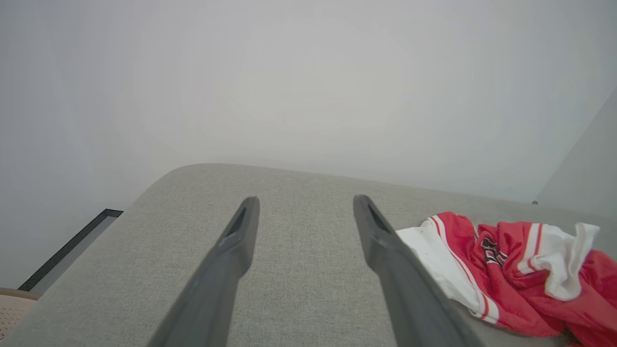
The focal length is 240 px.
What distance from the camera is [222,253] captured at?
7.6cm

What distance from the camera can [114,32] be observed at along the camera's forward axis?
0.492 m

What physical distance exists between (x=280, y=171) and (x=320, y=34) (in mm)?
303

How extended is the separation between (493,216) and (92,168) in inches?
39.74

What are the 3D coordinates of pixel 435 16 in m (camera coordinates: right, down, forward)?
(0.267, -0.315, 0.484)

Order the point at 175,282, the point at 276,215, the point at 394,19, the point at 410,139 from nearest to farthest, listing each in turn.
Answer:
the point at 175,282 → the point at 276,215 → the point at 394,19 → the point at 410,139

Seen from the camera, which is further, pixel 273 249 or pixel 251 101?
pixel 251 101

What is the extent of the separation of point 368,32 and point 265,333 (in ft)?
1.806

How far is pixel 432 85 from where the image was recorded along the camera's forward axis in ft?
1.816

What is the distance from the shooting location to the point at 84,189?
2.308ft

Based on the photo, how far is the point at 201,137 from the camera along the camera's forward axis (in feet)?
2.029

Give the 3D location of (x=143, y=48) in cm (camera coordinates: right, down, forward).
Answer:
(-36.1, -26.1, 51.0)

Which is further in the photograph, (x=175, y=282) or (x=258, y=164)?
(x=258, y=164)

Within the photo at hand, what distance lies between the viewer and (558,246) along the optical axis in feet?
0.871

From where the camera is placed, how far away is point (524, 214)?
1.451 feet

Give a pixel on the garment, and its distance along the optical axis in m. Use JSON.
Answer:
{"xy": [511, 270], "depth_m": 0.263}

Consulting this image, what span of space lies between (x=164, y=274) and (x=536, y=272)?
16.46 inches

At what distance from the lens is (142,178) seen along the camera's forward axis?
0.691 m
